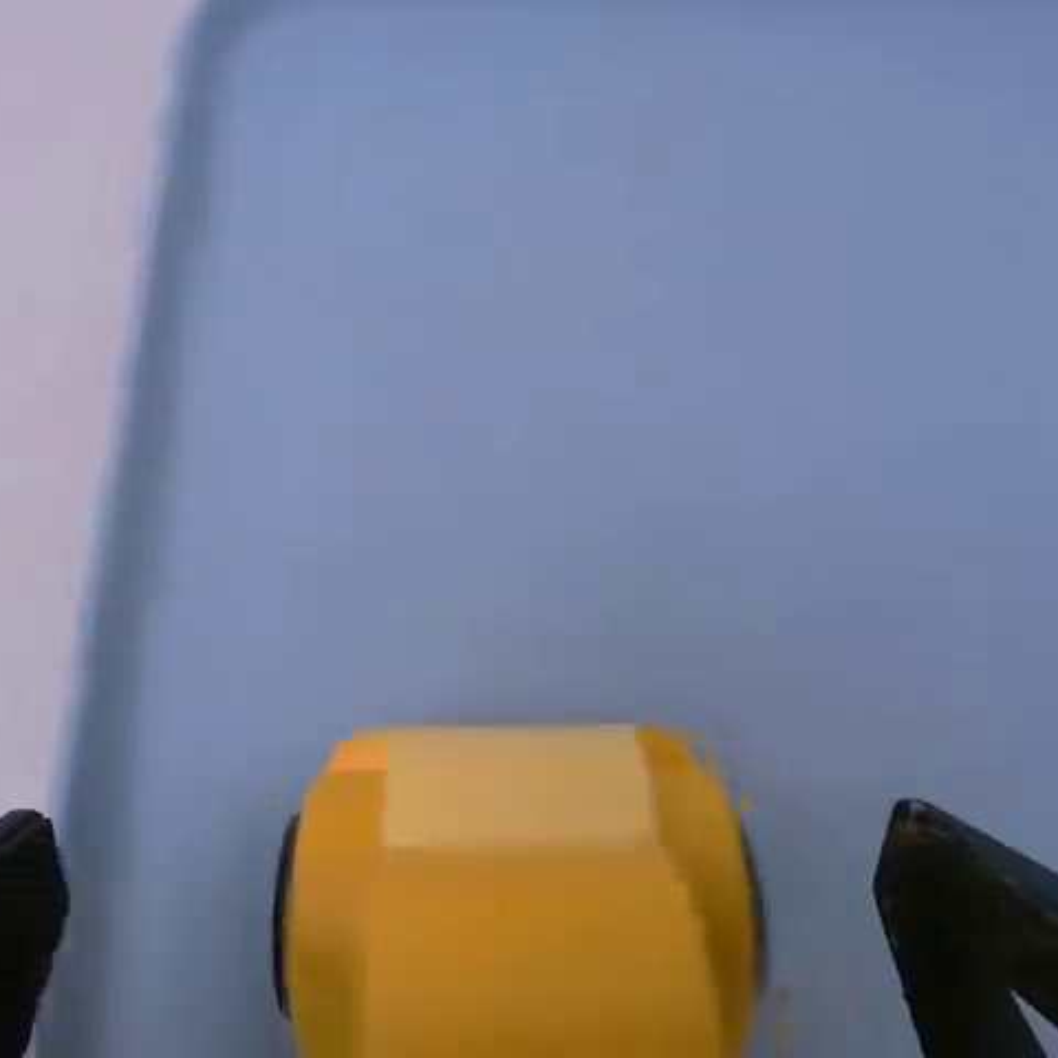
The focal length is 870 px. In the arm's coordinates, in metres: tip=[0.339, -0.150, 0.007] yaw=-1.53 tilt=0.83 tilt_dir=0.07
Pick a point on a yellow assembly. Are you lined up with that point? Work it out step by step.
Yellow assembly: pixel (406, 953)
Where the gripper would land if lowered straight down: (468, 857)
Offset right in the picture ≈ -0.006 m
Offset up in the picture ≈ -0.010 m
Picture right, in the arm's axes = (cos(yaw), sin(yaw)) = (cos(-1.53), sin(-1.53)) = (0.041, -0.999)
Picture up, in the arm's axes = (-sin(yaw), cos(yaw)) = (0.999, 0.041)
Move = offset right * picture right + offset up * picture up = -0.006 * (0.041, -0.999) + (-0.010) * (0.999, 0.041) = (-0.010, 0.006) m
New position = tip + move = (0.339, -0.150) + (-0.010, 0.006) = (0.329, -0.144) m
Length of the move = sqrt((-0.010)^2 + 0.006^2) = 0.012 m
Lined up (within 0.02 m)? 0.012 < 0.02, so yes
